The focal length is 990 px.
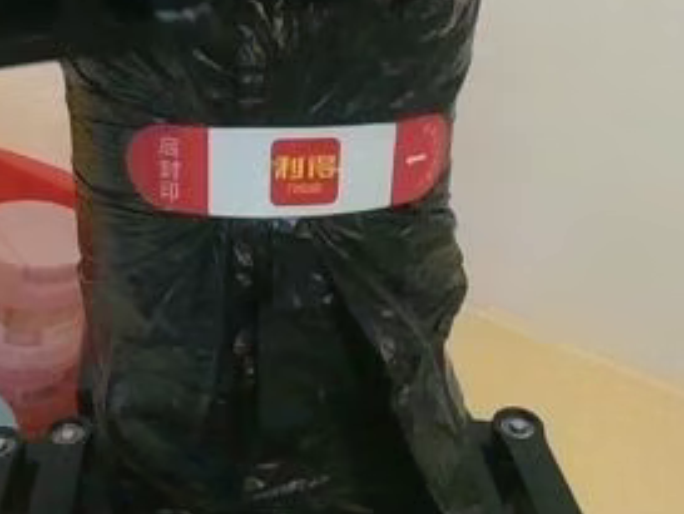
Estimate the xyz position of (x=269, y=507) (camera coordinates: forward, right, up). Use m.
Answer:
(0.129, -0.010, -0.032)

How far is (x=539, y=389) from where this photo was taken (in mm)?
409

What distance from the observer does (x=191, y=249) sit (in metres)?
0.113

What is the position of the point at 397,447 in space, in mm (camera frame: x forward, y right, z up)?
(128, 6, -23)

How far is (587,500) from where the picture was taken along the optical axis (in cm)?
41.8

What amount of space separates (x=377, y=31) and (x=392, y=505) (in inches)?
2.46

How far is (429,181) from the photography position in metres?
0.116

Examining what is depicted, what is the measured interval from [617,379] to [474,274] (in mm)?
89

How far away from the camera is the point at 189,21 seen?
3.77 inches

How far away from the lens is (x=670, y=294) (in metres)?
0.444

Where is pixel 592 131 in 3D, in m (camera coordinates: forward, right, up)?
(0.424, 0.103, 0.053)

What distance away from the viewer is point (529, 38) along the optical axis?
1.361ft

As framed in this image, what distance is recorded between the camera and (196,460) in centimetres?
12.8

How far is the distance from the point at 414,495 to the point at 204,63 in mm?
63

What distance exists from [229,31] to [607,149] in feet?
1.145

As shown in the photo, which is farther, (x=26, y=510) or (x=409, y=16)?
(x=26, y=510)

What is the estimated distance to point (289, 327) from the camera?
0.383 feet

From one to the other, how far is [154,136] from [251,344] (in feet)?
0.091
